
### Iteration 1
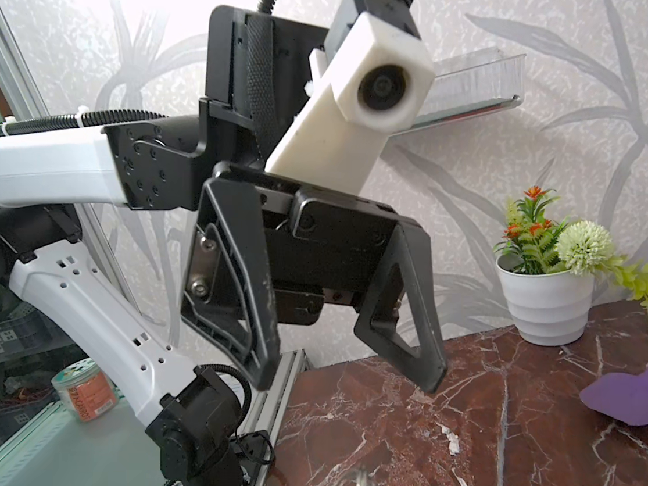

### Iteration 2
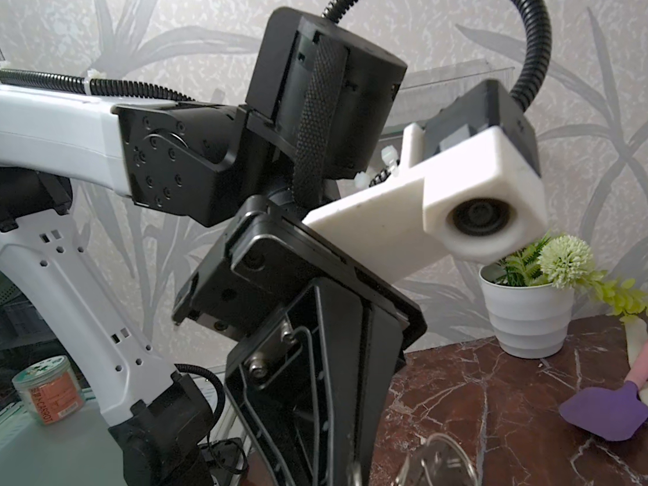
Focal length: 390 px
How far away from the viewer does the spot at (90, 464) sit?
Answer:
57.2 cm
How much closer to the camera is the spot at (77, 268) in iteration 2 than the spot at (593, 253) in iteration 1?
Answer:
6.4 cm
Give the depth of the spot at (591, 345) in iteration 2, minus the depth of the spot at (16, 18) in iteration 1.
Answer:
-14.1 cm
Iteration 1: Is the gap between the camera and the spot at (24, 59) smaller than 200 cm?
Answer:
yes
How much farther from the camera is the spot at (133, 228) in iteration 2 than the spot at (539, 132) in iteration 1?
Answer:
9.8 cm
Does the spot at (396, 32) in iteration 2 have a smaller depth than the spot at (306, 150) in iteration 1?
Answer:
no
